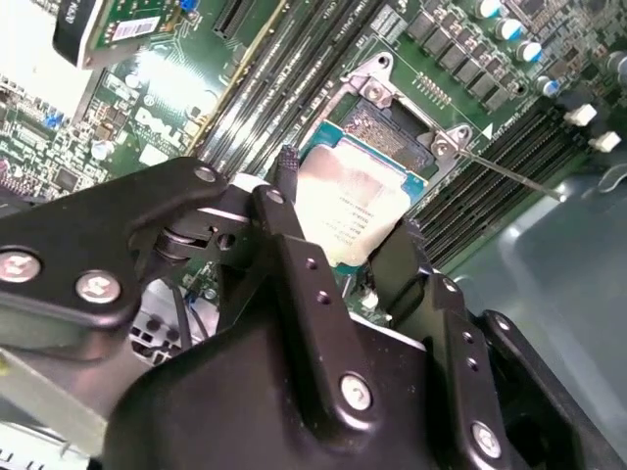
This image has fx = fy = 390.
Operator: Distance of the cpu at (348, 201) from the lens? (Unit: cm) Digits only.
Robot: 14.2
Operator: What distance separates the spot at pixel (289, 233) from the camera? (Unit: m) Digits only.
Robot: 0.097
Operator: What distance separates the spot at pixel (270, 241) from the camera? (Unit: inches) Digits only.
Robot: 3.6
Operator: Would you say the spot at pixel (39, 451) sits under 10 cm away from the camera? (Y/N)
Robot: N
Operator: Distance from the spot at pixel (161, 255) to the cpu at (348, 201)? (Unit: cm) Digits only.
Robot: 6.9
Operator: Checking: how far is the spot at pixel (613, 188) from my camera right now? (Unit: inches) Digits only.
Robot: 7.4
